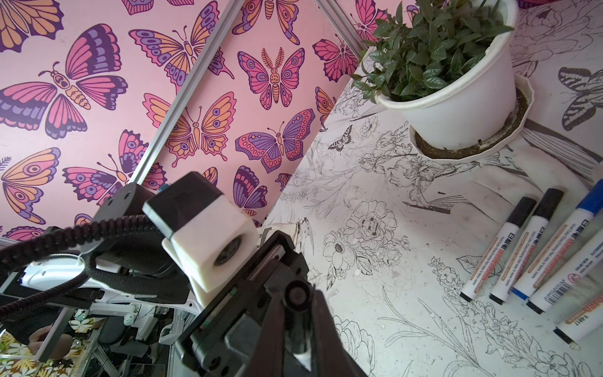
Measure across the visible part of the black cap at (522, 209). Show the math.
True span: about 3.4 cm
Endpoints: (513, 223), (530, 198)
Span in pixels = sqrt((530 - 513)^2 + (223 - 198)^2) = 30 px
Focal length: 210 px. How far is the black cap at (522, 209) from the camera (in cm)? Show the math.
Distance = focal length * true span / span in pixels = 210 * 3.4 / 30 = 23.8 cm
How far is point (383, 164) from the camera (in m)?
0.457
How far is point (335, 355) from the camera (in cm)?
6.2
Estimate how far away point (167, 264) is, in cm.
17.3
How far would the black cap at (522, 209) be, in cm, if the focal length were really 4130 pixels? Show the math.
Distance = focal length * true span / span in pixels = 4130 * 3.4 / 30 = 468.1 cm
